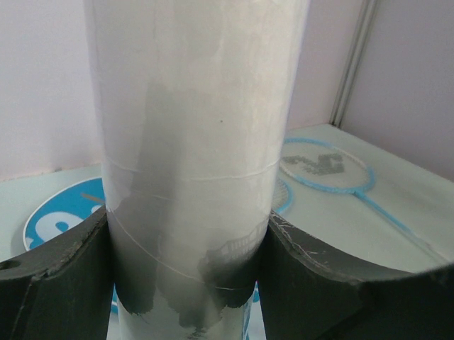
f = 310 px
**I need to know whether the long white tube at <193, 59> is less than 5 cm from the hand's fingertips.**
No

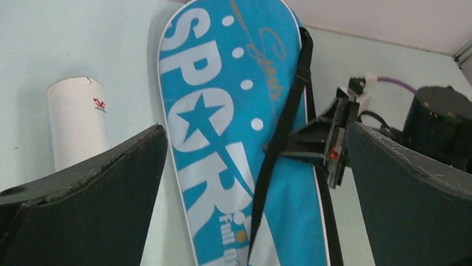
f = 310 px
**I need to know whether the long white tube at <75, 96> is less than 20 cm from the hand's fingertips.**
No

